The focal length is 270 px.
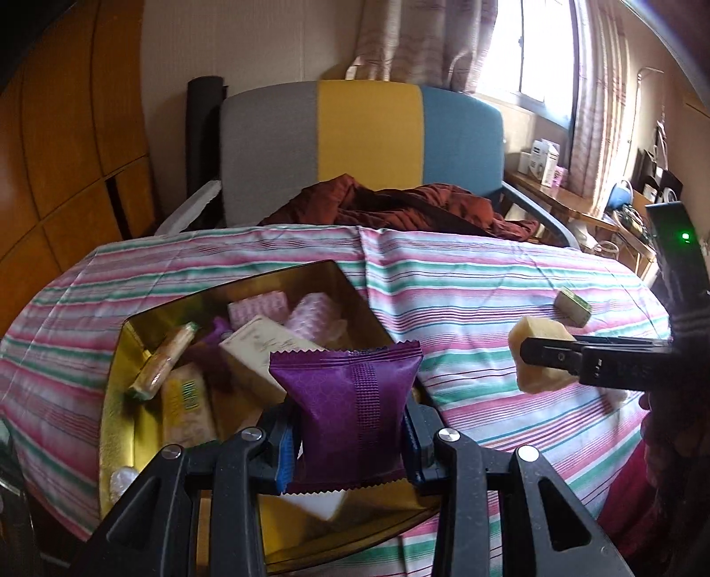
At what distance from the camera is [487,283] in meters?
0.386

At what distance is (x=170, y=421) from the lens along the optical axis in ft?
0.625

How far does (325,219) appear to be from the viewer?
0.578 meters

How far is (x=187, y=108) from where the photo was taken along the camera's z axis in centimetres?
75.6

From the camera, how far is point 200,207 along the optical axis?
2.418ft

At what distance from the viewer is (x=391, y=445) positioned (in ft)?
0.298

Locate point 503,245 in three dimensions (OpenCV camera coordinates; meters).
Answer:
(0.323, -0.135, 0.494)

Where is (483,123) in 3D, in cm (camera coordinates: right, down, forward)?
(53.3, -74.3, 80.3)

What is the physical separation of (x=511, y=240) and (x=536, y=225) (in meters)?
0.245

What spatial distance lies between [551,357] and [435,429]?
11.1cm

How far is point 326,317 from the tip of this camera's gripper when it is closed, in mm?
153

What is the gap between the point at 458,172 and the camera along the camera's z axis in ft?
2.940

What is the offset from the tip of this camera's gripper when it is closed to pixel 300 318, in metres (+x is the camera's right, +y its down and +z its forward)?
(-0.049, -0.026, 0.140)

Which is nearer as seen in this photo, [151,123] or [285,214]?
[285,214]

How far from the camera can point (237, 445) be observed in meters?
0.072

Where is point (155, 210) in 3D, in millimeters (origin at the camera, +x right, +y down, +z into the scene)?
(-990, -510, 1074)

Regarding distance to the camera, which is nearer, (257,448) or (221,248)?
(257,448)

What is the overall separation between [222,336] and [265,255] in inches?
8.11

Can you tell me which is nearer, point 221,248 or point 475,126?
point 221,248

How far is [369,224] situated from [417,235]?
0.385ft

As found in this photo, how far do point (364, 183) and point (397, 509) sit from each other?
3.185ft

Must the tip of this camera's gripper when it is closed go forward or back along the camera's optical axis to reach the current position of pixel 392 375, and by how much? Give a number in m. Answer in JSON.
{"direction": "back", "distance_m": 0.039}

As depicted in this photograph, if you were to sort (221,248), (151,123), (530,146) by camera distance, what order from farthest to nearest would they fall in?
(530,146) > (151,123) > (221,248)

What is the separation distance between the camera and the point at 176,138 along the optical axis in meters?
0.920

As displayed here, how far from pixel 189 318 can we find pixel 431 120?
1.007 m

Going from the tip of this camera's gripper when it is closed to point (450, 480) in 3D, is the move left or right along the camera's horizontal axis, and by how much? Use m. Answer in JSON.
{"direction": "right", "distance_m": 0.028}

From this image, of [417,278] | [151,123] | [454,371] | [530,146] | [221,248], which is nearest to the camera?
[454,371]
